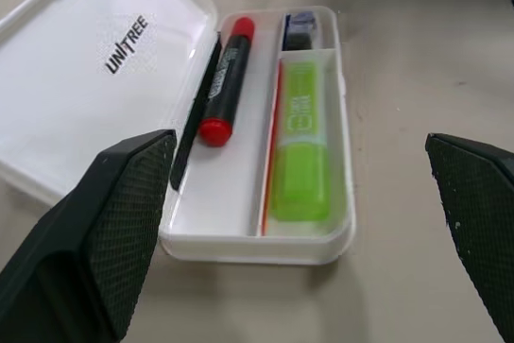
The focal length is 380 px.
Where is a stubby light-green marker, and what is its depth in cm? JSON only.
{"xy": [301, 143], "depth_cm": 18.4}
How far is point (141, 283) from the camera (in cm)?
7.7
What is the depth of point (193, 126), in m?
0.21
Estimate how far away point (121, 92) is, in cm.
17.9
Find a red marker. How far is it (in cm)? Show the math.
Position in the image: (226, 81)
Edges: (215, 78), (241, 86)
Size in the image = sqrt((241 - 215)^2 + (86 - 78)^2) = 27 px
True size: about 1.7 cm
Distance from the camera = focal length * true size / size in the image = 380 * 1.7 / 27 = 23.9 cm
